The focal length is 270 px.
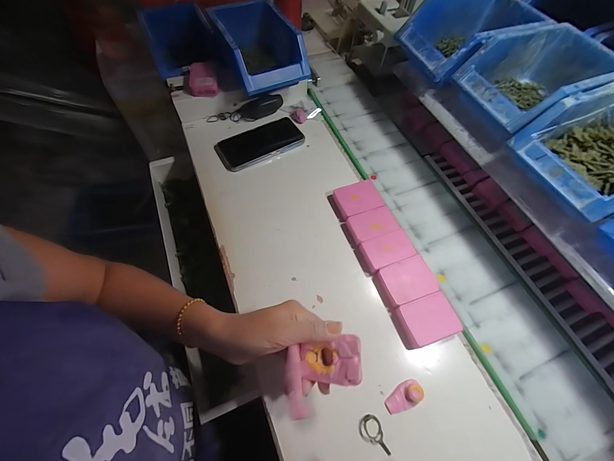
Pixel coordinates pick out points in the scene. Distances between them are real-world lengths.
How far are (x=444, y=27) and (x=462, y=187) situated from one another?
0.867 feet

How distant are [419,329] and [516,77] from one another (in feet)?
1.358

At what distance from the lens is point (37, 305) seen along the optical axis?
212mm

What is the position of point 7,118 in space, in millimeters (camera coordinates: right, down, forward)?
(-938, -352, 845)

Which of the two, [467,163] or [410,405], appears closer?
[410,405]

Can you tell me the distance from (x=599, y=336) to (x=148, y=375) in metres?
0.558

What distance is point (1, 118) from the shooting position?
2.770ft

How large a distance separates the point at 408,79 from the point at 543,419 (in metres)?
0.491

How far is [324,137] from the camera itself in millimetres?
500

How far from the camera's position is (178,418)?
0.972ft

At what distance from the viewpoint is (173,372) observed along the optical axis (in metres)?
0.331

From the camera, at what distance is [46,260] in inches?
10.26

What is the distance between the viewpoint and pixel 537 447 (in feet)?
0.981

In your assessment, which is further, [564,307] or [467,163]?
[467,163]

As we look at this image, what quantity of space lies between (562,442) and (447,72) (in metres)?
0.472

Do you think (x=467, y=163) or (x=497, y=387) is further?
(x=467, y=163)

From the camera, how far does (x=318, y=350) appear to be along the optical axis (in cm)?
27.8

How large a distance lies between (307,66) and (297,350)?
451 millimetres

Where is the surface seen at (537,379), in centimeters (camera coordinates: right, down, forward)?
(27.7, 18.0, 32.3)

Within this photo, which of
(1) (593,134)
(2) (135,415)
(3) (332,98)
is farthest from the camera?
(3) (332,98)

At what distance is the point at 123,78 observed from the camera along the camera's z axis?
0.695 m

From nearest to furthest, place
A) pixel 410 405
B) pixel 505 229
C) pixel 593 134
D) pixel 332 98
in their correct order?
pixel 410 405, pixel 593 134, pixel 505 229, pixel 332 98

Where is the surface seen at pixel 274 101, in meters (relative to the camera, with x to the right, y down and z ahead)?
(-0.060, -0.238, 0.497)
